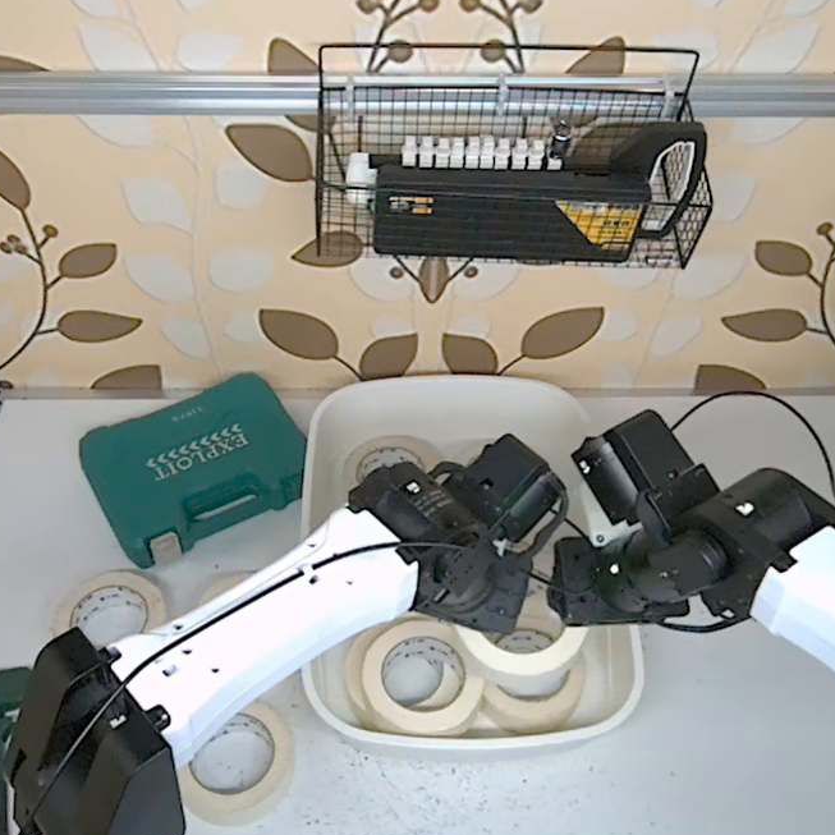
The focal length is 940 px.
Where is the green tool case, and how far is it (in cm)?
(169, 475), 108.5 cm
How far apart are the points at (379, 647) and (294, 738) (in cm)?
12.2
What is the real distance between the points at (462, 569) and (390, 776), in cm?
40.8
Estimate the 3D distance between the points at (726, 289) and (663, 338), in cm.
9.8
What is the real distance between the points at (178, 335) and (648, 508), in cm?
76.2
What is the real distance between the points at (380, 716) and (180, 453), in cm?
41.1
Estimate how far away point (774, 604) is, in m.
0.534
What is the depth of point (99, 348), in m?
1.208
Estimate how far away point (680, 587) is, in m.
0.592
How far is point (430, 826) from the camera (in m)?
0.881
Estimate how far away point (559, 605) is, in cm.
71.9
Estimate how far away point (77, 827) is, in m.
0.490
